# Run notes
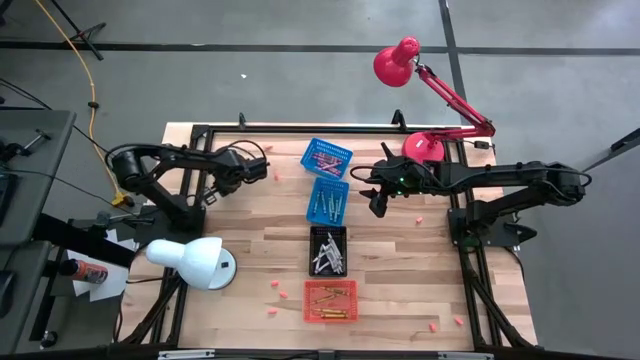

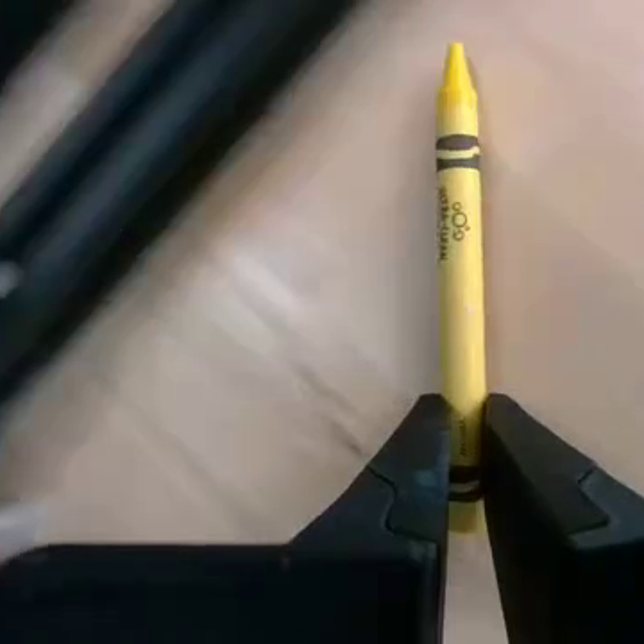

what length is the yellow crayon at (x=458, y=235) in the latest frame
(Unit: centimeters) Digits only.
9.0
